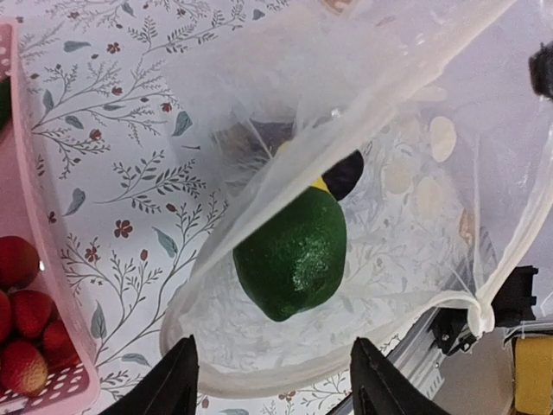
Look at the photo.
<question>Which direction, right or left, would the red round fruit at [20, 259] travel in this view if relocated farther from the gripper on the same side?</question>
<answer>left</answer>
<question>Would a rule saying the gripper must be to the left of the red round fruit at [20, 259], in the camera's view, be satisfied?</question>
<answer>no</answer>
